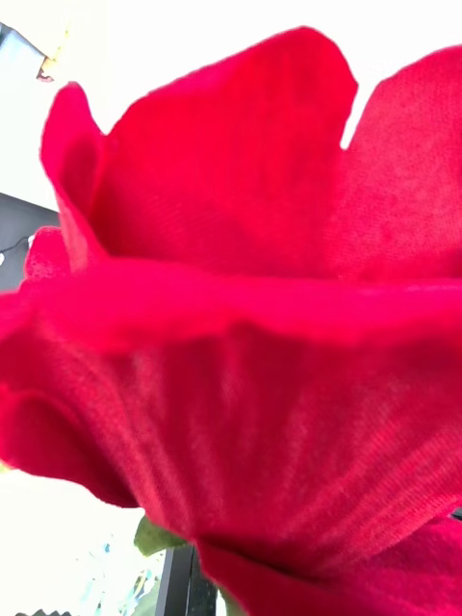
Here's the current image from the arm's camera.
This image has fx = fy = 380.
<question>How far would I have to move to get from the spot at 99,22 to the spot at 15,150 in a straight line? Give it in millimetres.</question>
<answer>Approx. 671 millimetres.</answer>
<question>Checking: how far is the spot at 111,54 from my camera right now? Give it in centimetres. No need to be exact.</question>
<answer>Approx. 161 centimetres.</answer>
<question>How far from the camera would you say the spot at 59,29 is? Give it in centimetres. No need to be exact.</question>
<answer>Approx. 128 centimetres.</answer>
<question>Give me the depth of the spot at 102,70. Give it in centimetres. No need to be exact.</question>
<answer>Approx. 164 centimetres.</answer>
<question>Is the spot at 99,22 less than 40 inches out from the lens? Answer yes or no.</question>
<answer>No.</answer>
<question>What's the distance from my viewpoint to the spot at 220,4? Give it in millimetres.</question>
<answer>Approx. 1630 millimetres.</answer>
